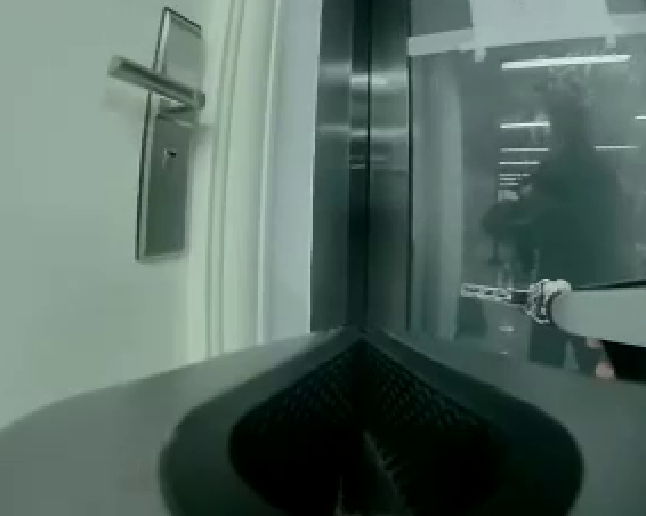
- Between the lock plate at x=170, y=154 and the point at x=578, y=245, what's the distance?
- ~756 mm
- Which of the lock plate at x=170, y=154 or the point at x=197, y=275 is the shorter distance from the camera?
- The lock plate at x=170, y=154
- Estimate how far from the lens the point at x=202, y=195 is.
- ~461 mm
